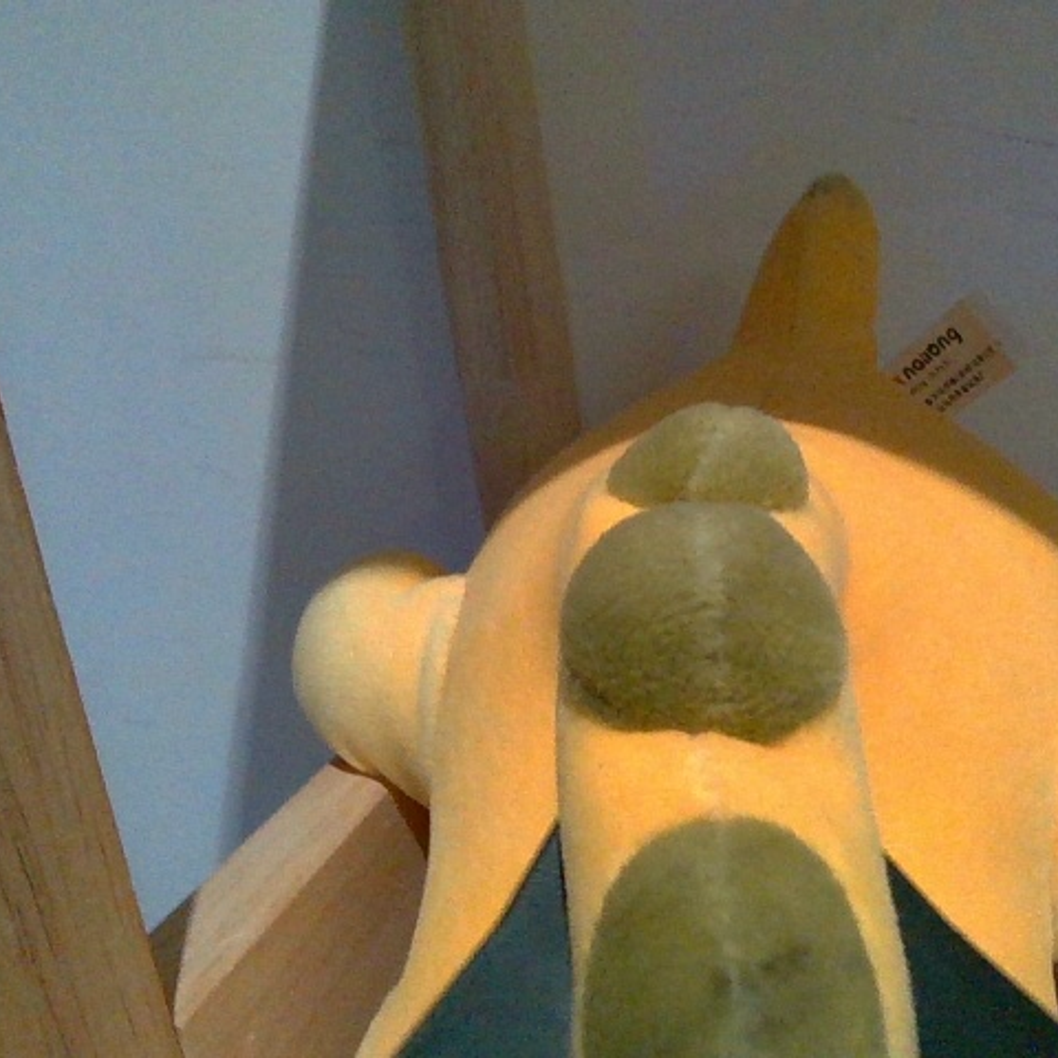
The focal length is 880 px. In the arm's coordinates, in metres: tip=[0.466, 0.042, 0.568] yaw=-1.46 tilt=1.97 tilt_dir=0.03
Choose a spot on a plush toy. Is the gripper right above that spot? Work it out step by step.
Plush toy: at (787, 739)
Spot straight below the gripper: (676, 735)
Error right in the image ≈ 0.008 m
Error up in the image ≈ -0.031 m
Image right, in the arm's axes = (cos(yaw), sin(yaw)) = (cos(-1.46), sin(-1.46)) = (0.111, -0.994)
Image up, in the arm's axes = (-sin(yaw), cos(yaw)) = (0.994, 0.111)
Move = error right × image right + error up × image up = 0.008 × (0.111, -0.994) + (-0.031) × (0.994, 0.111) = (-0.030, -0.011) m
Goal = tip + move = (0.466, 0.042) + (-0.030, -0.011) = (0.436, 0.031) m
Length of the move = √((-0.030)² + (-0.011)²) = 0.032 m
Lined up (within 0.02 m)? 0.032 ≥ 0.02, so no
